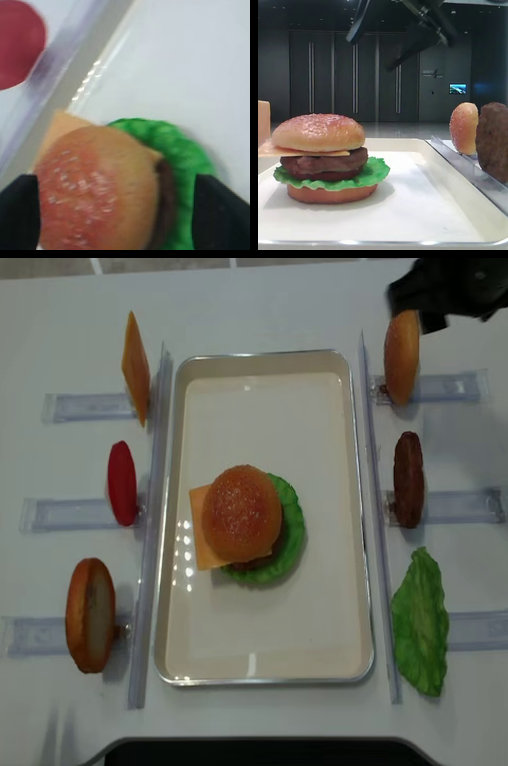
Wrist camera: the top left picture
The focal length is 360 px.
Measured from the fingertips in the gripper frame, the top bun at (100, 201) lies 0.8 cm left, 4.3 cm down and 6.2 cm forward.
